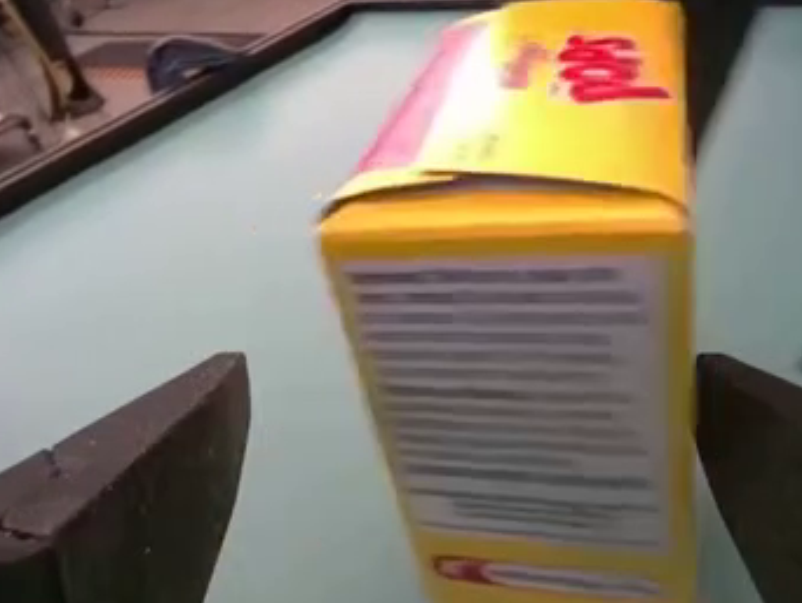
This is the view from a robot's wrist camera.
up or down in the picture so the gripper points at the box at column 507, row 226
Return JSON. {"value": "up"}
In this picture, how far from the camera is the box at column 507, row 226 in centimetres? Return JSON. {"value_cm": 7.8}
